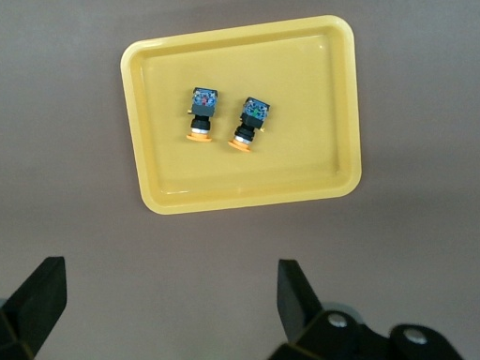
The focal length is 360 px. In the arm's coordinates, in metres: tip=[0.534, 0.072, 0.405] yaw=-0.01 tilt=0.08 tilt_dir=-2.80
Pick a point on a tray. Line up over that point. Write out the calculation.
Tray: pixel (294, 65)
Spot straight below the gripper: (209, 139)
Gap right in the picture ≈ 0.127 m
Gap up in the picture ≈ 0.109 m
Picture right, in the arm's axes = (cos(yaw), sin(yaw)) = (cos(-0.01), sin(-0.01)) = (1.000, -0.010)
Picture up, in the arm's axes = (-sin(yaw), cos(yaw)) = (0.010, 1.000)
Move = gap right × picture right + gap up × picture up = 0.127 × (1.000, -0.010) + 0.109 × (0.010, 1.000) = (0.128, 0.108) m
Goal = tip + move = (0.534, 0.072) + (0.128, 0.108) = (0.662, 0.180) m
Distance to move = √(0.128² + 0.108²) = 0.167 m
Lined up before moving (within 0.02 m)? 0.167 ≥ 0.02, so no
